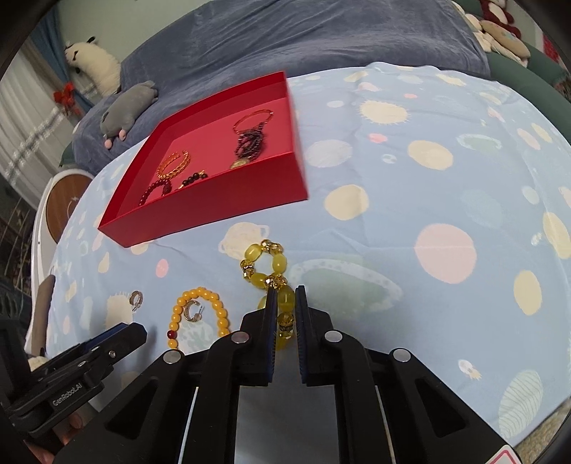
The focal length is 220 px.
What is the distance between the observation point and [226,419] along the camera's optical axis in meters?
0.042

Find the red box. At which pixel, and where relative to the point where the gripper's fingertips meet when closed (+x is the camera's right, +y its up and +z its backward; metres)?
(228, 199), offset (-0.049, 0.070, -0.045)

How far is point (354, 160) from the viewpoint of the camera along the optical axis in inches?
7.43

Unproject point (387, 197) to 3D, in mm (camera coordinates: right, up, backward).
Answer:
(79, 33, -158)

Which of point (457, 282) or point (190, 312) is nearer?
point (457, 282)

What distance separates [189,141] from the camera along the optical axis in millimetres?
323

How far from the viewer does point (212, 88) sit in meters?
0.720

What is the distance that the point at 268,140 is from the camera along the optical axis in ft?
0.807

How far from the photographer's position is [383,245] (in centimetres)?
14.0

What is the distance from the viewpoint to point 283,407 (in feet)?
0.342

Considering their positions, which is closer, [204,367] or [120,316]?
[204,367]

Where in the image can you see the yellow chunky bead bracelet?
(271, 275)

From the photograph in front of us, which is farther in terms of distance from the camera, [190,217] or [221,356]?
[190,217]

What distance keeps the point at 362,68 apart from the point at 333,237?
0.396 metres

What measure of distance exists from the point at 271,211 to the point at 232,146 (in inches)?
5.51

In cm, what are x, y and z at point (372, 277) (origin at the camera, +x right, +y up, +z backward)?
(5.4, -2.3, -13.2)

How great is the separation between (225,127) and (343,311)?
1.019 ft

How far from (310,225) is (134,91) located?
1.423 m

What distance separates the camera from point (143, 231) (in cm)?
20.3
